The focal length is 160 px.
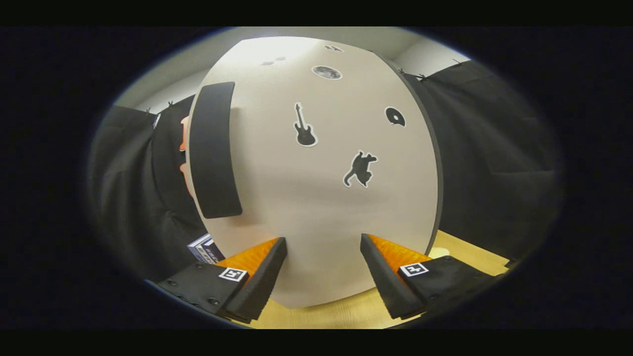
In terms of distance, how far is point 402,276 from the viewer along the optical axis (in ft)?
0.231

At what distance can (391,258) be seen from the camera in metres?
0.098

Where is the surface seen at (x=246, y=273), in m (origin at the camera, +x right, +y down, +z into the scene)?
(-0.044, 0.062, 0.076)

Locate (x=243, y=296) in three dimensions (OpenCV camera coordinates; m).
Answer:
(-0.039, 0.065, 0.055)

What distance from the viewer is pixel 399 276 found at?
0.239 feet

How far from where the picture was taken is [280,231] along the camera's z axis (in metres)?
0.157

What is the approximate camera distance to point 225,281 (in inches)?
2.41

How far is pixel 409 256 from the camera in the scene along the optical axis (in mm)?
94

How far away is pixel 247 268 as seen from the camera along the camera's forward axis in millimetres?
88

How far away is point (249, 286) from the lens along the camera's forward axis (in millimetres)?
67

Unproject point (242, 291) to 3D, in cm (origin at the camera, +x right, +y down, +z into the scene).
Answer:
(-4.1, 6.5, 5.9)

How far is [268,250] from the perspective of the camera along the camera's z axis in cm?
12.2
